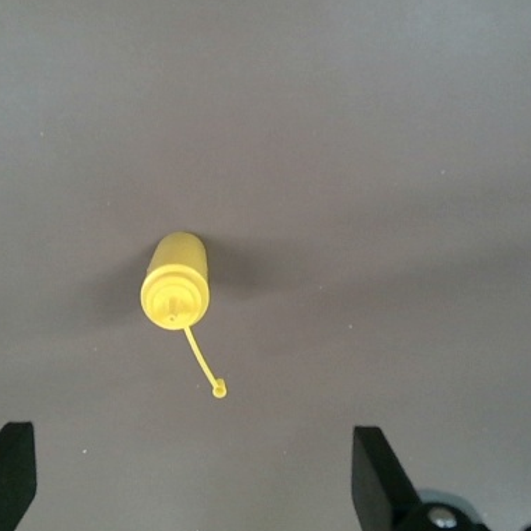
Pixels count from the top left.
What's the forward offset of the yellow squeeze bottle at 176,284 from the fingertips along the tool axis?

0.203 meters.

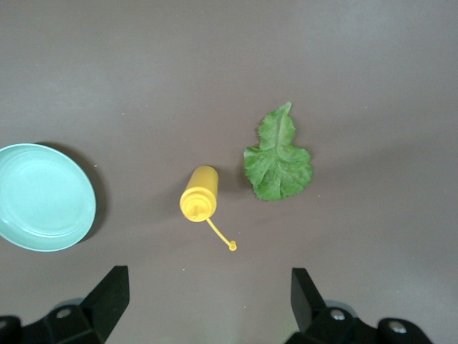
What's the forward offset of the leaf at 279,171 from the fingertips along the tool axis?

0.327 meters.

